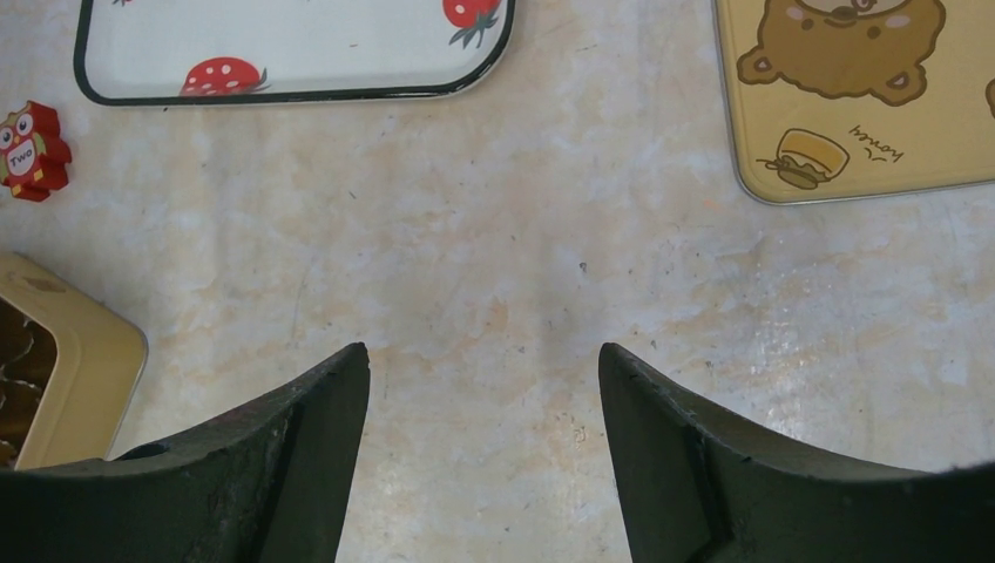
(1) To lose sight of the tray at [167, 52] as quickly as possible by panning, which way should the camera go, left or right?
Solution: right
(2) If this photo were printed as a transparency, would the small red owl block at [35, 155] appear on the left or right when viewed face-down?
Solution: right
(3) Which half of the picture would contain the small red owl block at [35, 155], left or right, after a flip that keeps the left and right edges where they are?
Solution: left
